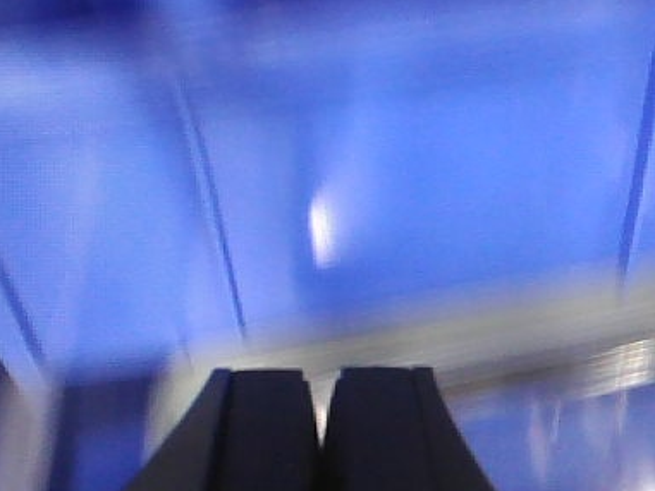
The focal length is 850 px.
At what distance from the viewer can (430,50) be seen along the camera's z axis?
28.4cm

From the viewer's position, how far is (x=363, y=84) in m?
0.290

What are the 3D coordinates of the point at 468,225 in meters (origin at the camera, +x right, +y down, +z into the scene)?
(0.057, -0.008, 0.350)

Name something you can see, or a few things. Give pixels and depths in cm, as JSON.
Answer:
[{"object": "pale silvery strip", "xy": [535, 328], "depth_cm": 38.4}]

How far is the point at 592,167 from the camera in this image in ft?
1.115

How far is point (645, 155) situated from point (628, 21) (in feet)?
0.223

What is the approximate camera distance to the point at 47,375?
0.372 meters

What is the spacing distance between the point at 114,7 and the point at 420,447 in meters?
0.569

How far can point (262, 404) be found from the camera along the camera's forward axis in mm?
106

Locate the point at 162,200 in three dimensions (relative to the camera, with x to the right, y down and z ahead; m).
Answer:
(-0.061, -0.017, 0.313)

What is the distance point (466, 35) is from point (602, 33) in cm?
4.9

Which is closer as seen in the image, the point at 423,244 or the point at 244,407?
the point at 244,407

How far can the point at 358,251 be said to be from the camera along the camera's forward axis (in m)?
0.352

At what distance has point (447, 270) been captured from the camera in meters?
0.368

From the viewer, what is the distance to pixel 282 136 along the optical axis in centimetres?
30.2

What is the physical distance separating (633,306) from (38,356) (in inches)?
10.26

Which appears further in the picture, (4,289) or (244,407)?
(4,289)

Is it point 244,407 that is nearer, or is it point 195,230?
point 244,407
